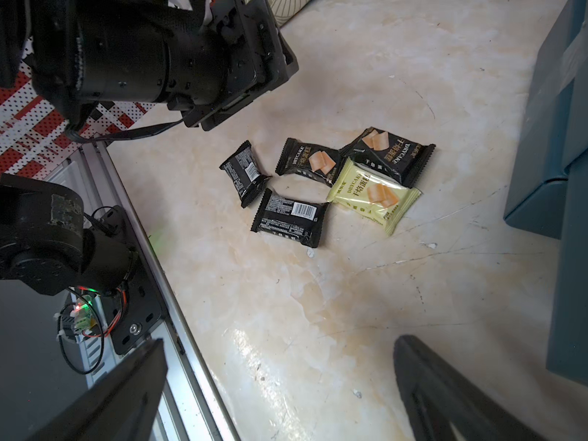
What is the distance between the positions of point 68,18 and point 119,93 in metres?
0.04

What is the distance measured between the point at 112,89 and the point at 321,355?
0.830ft

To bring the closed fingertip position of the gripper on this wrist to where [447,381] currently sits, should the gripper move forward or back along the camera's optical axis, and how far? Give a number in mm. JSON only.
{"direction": "back", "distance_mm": 22}

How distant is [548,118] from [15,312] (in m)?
0.66

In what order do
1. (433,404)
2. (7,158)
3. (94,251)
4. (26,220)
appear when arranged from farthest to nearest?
1. (7,158)
2. (94,251)
3. (26,220)
4. (433,404)

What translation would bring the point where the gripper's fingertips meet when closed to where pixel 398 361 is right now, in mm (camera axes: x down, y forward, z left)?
(1, 4, -47)

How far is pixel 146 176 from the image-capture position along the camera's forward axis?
1.268 ft

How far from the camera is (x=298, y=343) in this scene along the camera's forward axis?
24.3 centimetres

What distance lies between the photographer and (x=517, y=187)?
225mm

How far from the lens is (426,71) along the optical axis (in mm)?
330

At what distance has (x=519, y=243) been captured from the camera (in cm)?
23.4

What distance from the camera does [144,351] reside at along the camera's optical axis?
0.266ft

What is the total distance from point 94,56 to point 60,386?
14.00 inches

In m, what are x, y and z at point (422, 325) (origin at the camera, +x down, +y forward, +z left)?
(0.086, 0.227, -0.112)

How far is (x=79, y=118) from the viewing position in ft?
0.50

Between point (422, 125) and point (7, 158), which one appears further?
point (7, 158)

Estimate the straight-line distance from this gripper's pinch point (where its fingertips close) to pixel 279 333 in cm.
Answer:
16.6

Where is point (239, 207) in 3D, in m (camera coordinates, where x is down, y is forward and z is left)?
(-0.016, 0.320, 0.073)

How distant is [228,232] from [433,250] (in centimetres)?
22.6

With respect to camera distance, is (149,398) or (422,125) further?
(422,125)

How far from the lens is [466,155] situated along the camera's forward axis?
10.89 inches

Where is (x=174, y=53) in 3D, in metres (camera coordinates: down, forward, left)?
(-0.104, 0.157, 0.080)

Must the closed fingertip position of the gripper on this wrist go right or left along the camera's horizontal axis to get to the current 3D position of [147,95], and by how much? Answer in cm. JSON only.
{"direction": "left", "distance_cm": 9.3}

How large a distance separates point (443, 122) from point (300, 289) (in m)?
0.24

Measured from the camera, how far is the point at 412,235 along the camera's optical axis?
25.8cm

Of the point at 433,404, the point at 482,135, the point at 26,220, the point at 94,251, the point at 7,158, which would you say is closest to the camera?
the point at 433,404

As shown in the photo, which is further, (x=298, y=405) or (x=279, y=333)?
(x=279, y=333)
